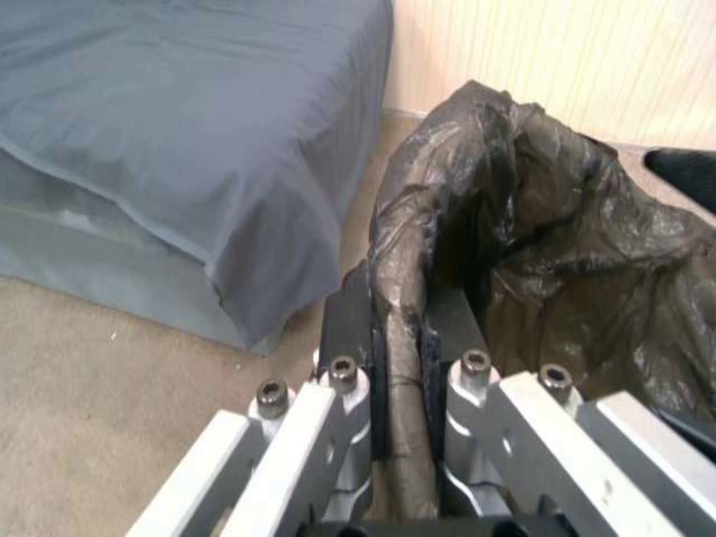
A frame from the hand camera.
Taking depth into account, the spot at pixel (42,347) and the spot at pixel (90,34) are 41.1 cm apart.
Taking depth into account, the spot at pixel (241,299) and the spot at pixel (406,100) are 90.0 cm apart.
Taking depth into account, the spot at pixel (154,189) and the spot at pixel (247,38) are 32.6 cm apart.
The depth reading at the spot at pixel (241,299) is 43.0 cm.
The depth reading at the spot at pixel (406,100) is 116.4 cm.
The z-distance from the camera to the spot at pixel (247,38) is 62.8 cm.
